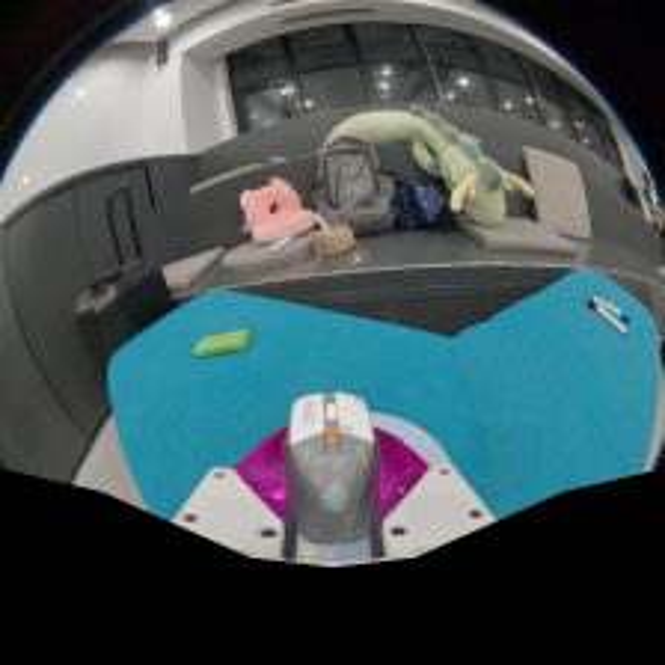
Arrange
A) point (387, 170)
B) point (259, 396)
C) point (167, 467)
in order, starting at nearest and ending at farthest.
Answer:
point (167, 467) → point (259, 396) → point (387, 170)

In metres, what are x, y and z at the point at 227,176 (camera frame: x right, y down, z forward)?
(-0.561, -0.821, 1.117)

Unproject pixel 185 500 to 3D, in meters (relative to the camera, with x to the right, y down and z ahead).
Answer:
(-0.164, 0.188, 0.205)

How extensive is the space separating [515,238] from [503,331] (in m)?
0.56

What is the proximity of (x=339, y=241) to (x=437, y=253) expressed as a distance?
0.32 meters

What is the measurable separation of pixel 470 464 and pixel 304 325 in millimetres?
371

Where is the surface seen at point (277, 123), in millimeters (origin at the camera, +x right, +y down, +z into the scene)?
(-385, -1451, 1337)

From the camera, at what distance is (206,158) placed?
1.50 m

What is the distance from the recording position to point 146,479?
8.83 inches

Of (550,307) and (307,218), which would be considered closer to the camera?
(550,307)

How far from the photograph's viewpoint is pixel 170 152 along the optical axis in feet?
4.64

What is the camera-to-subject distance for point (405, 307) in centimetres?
71.5

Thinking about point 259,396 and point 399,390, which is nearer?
point 399,390

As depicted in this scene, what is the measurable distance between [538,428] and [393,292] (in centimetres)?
54.6

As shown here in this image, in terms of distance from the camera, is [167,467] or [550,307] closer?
[167,467]

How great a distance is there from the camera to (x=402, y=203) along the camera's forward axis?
94.2 centimetres

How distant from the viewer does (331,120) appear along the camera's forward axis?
130.2cm

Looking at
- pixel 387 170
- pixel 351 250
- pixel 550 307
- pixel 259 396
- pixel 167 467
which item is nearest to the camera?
pixel 167 467

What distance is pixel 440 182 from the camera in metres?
0.96

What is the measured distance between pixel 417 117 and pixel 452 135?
8.18 inches

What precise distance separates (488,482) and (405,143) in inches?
48.62

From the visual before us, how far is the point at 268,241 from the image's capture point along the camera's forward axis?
3.283ft

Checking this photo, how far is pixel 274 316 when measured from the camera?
0.55 metres
